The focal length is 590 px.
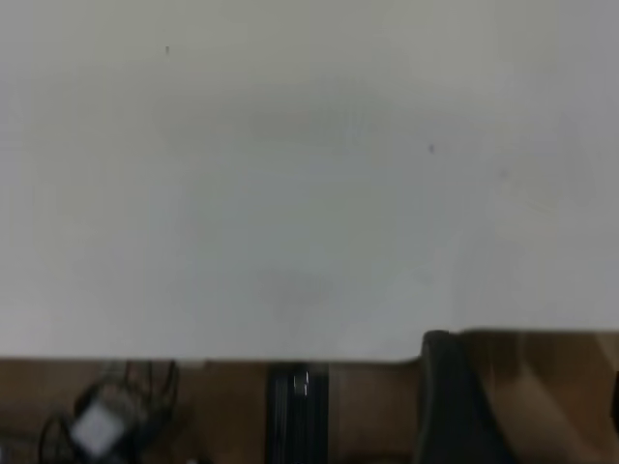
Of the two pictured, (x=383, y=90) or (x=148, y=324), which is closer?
(x=148, y=324)

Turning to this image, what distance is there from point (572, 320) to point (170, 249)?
292 mm

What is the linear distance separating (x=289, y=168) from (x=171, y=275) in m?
0.115

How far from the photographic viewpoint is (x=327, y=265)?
426 millimetres

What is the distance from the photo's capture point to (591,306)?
43.4 cm

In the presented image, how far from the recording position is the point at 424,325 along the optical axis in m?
0.424

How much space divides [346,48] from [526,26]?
0.471 feet

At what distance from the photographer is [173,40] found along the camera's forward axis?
0.447m

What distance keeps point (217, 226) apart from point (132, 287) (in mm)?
72

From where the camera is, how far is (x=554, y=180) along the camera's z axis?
1.473 feet

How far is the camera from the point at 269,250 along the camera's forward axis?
0.425m

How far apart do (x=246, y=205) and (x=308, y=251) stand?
0.185 feet

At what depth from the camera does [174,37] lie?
447 millimetres

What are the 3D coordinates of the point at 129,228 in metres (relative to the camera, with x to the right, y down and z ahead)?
(-0.132, -0.007, 0.421)

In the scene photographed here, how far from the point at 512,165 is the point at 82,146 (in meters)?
0.316

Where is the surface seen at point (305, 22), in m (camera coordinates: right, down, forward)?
(-0.008, -0.166, 0.458)

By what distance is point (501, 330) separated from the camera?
1.403 ft

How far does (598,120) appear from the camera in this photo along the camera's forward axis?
459 millimetres

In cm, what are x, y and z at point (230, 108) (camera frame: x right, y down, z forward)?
(-6.3, -9.7, 44.1)
